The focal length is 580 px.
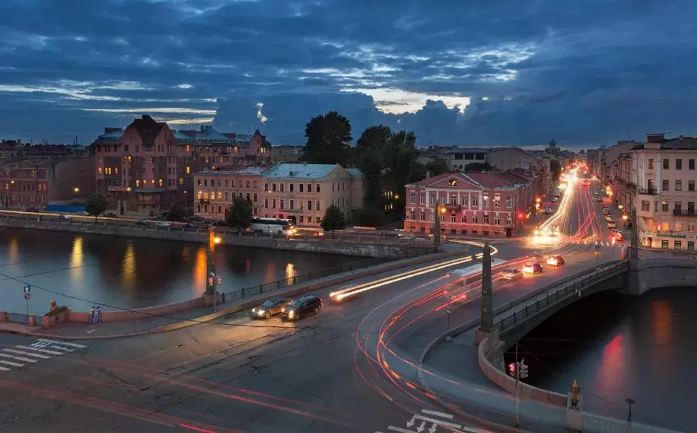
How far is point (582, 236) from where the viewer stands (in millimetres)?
68750

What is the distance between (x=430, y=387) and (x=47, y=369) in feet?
48.9

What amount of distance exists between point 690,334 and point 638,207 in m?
26.3

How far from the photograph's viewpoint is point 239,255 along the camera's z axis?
2721 inches

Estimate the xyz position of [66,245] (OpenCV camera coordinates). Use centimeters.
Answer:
(-3746, 389, 7719)

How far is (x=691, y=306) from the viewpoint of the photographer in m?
47.7

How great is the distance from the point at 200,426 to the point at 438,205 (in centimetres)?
3787

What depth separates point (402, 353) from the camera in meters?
25.4

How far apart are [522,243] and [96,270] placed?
149ft

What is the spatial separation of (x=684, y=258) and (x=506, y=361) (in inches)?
1206

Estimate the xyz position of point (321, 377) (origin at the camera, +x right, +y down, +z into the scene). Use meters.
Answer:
(-1.04, 6.21, 22.39)

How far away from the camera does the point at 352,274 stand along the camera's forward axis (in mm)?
41500

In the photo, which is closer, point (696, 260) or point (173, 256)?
point (696, 260)

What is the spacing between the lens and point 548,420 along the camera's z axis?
60.8 feet

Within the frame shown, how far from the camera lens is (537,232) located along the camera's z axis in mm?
72000

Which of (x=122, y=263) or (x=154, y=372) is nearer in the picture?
(x=154, y=372)

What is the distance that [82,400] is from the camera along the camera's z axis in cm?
1981

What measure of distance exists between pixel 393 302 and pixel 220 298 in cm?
1022

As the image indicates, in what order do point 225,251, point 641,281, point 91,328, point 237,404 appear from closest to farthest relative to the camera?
point 237,404 < point 91,328 < point 641,281 < point 225,251

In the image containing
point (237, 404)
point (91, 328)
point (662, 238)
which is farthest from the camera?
point (662, 238)

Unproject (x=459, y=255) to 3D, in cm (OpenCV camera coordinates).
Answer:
(1027, 364, 5366)

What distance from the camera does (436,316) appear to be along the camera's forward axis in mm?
31578

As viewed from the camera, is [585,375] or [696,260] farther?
[696,260]
